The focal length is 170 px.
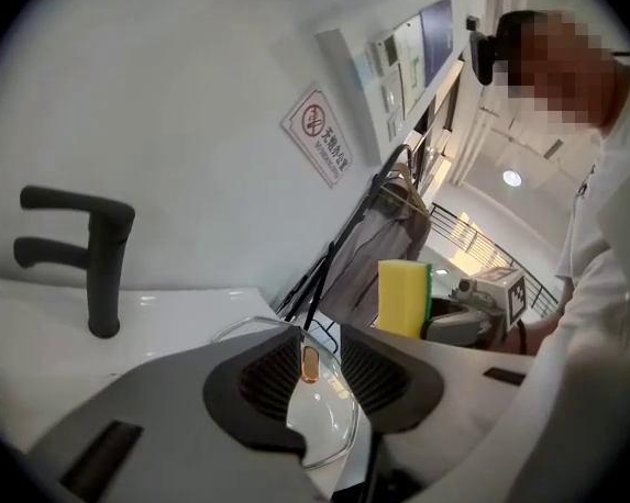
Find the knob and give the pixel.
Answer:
(310, 365)

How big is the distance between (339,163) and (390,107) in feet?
0.737

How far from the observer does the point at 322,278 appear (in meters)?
0.626

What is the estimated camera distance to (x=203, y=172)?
0.211m

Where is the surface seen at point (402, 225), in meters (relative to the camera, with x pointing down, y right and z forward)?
(-0.124, 0.431, 0.746)

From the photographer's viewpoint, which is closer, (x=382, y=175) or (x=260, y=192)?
(x=260, y=192)

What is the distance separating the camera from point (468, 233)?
3.741 meters

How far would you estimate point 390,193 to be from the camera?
2.451 feet

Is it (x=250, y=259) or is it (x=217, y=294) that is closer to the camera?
(x=217, y=294)

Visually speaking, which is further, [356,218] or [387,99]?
[356,218]

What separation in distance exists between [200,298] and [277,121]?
1.214ft

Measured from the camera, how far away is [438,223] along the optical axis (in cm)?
422.6

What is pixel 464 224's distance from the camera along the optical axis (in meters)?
3.812

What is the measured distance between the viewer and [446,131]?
2.634 m

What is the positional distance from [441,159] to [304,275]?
4.995m

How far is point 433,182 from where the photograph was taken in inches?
137.37

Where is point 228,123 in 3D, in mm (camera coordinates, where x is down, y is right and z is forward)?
(-188, -130, 190)

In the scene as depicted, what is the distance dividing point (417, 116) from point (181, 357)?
0.885 m
